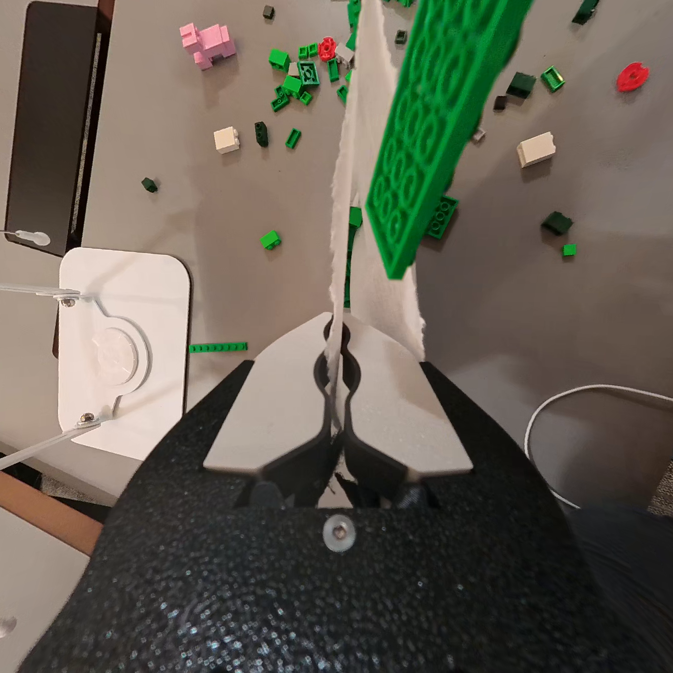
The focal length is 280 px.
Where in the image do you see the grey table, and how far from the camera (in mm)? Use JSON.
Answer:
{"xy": [546, 327], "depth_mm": 224}

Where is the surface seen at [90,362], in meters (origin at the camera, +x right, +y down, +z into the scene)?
(-0.277, 0.029, 0.319)

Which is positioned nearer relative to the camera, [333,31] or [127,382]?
[333,31]

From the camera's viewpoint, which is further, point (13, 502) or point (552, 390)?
point (13, 502)

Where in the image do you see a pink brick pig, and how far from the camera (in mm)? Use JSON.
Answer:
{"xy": [207, 43], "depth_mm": 249}

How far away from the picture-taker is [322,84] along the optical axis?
0.246 metres

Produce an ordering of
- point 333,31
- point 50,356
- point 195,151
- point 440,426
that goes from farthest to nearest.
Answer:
point 50,356, point 195,151, point 333,31, point 440,426

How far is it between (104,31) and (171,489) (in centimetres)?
47.1

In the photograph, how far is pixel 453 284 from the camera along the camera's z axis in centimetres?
23.7

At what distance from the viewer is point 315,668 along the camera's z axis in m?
0.037

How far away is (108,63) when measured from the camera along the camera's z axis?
289 mm

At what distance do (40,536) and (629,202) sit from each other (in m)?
0.617

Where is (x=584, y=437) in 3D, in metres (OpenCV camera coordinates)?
(0.197, 0.081, 0.224)

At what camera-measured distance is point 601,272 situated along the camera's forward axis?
213 mm

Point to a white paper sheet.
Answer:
[367, 182]

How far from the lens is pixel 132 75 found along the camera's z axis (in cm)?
28.4

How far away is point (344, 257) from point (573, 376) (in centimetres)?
21.3

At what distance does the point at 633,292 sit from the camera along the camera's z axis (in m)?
0.210

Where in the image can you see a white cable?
(543,405)

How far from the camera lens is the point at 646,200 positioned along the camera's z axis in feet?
0.668

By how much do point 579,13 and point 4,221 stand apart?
23.24 inches
